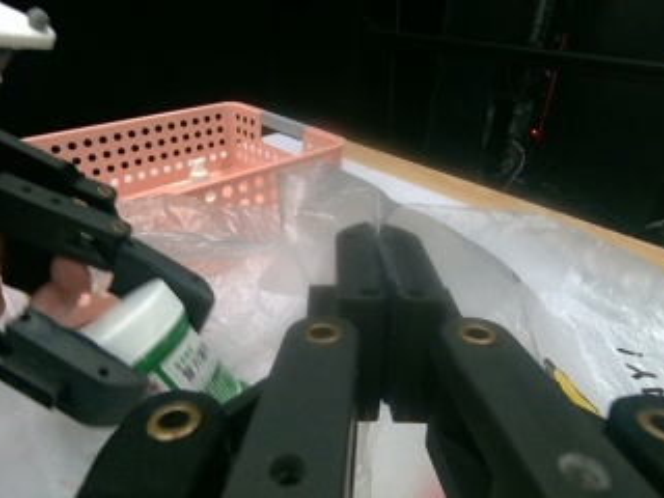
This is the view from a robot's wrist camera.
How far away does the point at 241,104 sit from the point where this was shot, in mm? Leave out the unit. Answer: 552
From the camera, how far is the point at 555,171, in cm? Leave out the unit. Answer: 184.2
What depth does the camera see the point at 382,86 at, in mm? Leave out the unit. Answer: 1520
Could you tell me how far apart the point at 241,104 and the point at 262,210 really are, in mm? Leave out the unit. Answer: 237
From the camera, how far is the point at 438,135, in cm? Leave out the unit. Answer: 178.4
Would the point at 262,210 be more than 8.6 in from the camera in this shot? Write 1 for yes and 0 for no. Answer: 1
